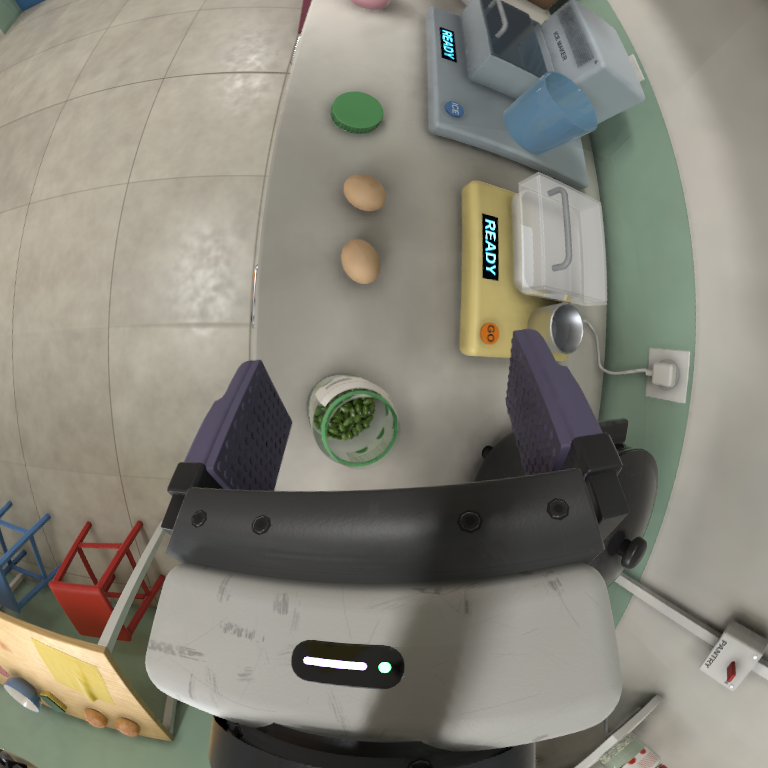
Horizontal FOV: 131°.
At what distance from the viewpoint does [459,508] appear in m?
0.061

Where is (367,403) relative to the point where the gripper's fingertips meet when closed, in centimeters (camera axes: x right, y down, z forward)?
(-2.1, 2.4, 25.8)

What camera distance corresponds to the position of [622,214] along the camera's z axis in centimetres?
46.2

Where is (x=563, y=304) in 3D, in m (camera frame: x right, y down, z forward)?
(0.231, -0.102, 0.381)

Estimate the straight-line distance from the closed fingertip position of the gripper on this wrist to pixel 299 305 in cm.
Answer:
28.1

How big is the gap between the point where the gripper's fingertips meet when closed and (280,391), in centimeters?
28.2

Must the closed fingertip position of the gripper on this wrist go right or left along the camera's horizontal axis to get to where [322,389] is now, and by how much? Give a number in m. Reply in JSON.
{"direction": "left", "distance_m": 0.063}

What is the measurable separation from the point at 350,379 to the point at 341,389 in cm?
2.3

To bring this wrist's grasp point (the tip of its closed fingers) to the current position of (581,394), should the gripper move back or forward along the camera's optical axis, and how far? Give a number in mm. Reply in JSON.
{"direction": "back", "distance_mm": 47}

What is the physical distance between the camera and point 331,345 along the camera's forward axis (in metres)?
0.395

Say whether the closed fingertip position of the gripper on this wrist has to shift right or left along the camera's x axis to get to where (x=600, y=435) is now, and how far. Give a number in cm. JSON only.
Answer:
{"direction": "right", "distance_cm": 5.2}

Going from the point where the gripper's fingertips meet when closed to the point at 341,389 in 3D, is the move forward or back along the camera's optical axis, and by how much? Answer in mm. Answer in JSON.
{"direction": "forward", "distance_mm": 170}

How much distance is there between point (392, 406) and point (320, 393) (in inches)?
2.81

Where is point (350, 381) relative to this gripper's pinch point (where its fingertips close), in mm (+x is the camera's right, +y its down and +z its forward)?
(-33, -1, 180)

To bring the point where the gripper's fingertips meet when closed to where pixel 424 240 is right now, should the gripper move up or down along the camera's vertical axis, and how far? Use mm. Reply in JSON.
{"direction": "up", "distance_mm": 188}

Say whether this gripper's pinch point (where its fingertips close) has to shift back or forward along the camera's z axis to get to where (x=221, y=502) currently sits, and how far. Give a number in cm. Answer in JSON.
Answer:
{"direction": "back", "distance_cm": 6.2}

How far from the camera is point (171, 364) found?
1076 millimetres

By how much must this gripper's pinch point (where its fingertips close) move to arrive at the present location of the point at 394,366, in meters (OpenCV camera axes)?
(0.011, -0.021, 0.290)

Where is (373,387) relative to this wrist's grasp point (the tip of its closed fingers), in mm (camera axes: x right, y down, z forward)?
(-12, 4, 180)
